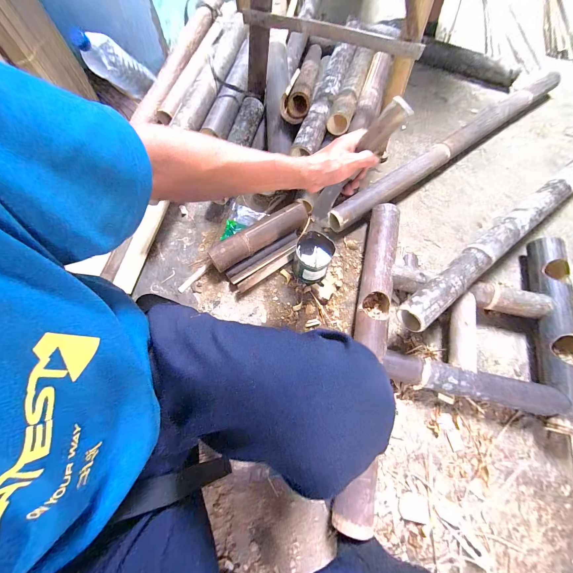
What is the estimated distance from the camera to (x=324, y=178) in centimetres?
40.8

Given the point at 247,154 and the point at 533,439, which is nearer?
the point at 247,154

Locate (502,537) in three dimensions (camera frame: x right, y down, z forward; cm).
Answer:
(44.9, 52.2, 53.5)

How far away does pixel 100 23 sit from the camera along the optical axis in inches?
32.24

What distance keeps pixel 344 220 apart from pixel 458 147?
481 mm

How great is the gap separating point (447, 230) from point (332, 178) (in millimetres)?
581

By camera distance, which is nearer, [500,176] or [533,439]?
[533,439]

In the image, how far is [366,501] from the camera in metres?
0.489

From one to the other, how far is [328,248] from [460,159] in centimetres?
64.2

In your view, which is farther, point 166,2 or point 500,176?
point 500,176

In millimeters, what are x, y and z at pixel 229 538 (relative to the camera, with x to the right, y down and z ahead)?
(-116, 513, 525)

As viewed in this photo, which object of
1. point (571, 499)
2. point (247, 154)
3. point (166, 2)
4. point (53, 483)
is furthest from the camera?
point (166, 2)

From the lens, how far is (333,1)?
1.302m

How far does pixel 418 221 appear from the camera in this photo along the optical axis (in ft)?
2.656

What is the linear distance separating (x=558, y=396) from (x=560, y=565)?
33.4 cm

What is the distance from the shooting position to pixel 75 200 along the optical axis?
7.94 inches

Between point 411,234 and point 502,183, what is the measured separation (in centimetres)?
39.0

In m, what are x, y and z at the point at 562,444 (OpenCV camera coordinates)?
(0.641, 0.366, 0.597)

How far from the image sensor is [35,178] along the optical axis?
0.170 meters

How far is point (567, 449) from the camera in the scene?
0.594m

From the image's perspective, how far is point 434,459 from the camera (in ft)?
1.904

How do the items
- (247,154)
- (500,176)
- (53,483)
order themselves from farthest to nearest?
(500,176) → (247,154) → (53,483)

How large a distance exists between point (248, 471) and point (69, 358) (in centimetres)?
49.4
